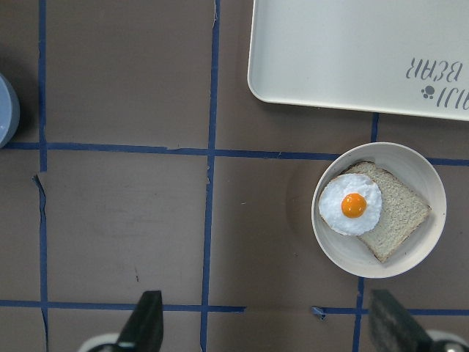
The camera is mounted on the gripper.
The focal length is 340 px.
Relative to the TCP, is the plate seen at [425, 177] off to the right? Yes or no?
yes
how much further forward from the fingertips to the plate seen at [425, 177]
Approx. 34.0 cm.
